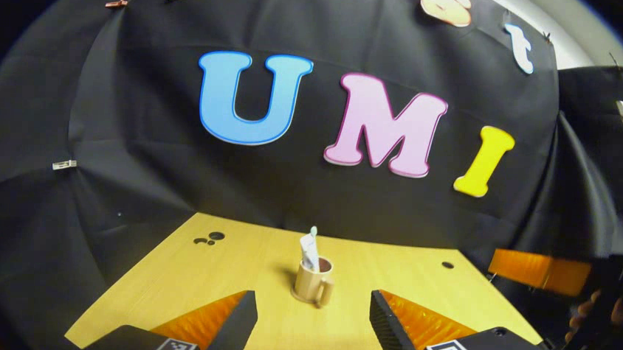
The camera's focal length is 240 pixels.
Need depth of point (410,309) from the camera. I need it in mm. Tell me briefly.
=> Seen from the camera, point (410,309) lies at a depth of 108 mm.
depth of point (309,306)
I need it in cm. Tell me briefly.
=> In this image, the depth of point (309,306) is roughly 45.9 cm.
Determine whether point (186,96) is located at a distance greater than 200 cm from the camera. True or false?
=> False
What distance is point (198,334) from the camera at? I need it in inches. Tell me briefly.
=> Along the camera's viewing axis, point (198,334) is 3.1 in out.
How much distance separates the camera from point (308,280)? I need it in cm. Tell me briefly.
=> The estimated depth of point (308,280) from the camera is 46.7 cm.
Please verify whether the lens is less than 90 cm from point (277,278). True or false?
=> True
